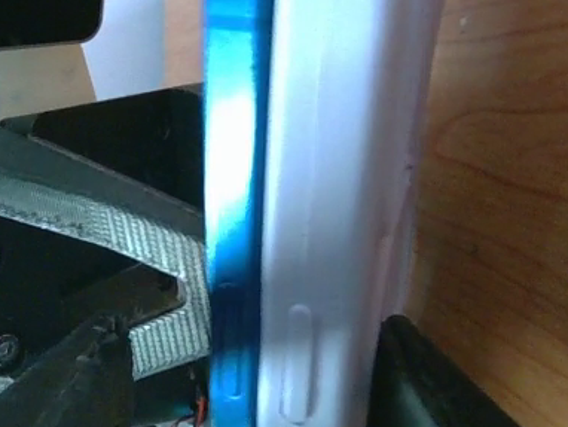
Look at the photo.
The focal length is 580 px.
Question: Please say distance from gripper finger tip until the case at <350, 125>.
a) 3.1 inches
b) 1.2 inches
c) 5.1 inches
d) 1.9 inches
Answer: d)

